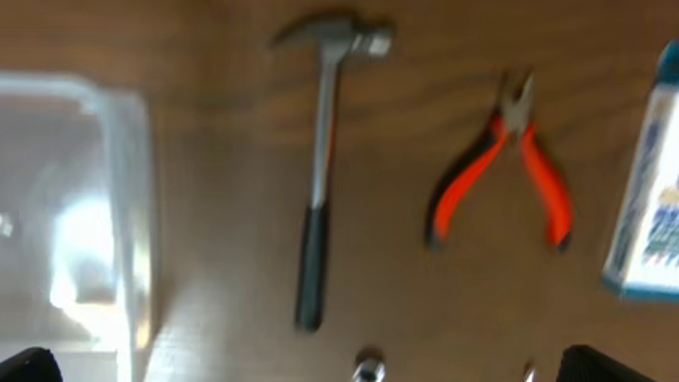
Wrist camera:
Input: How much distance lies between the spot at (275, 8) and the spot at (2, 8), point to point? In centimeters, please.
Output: 14.7 centimetres.
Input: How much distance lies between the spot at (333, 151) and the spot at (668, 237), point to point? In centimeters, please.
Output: 20.1 centimetres.
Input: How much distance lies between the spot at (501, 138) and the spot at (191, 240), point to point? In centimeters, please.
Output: 18.9 centimetres.
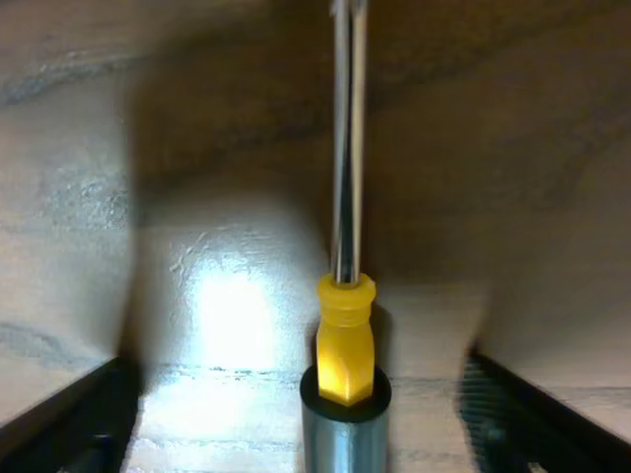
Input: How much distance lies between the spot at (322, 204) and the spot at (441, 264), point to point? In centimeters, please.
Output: 2.7 centimetres.
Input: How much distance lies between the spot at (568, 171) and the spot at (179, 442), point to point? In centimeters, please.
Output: 10.4 centimetres.
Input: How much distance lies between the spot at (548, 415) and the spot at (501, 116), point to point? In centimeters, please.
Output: 4.8 centimetres.
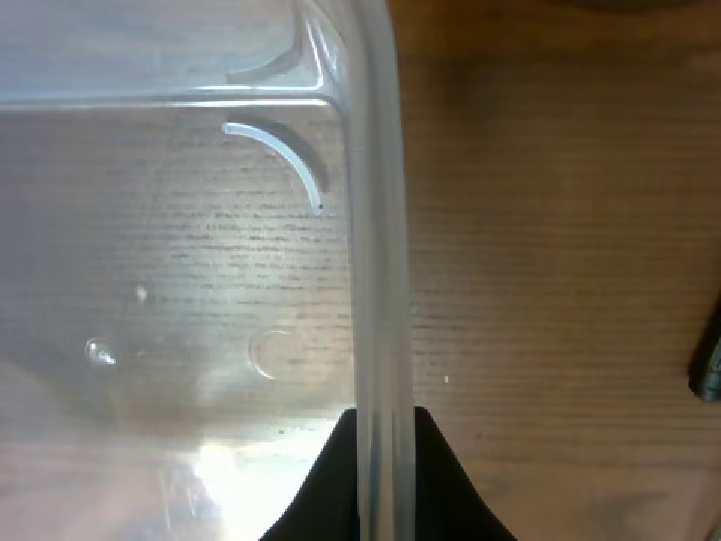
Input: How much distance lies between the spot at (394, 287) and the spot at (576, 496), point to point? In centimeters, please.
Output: 14.2 centimetres.
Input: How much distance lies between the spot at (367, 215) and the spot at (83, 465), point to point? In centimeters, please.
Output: 17.2 centimetres.
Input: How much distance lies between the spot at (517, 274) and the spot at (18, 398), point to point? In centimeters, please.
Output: 20.1 centimetres.
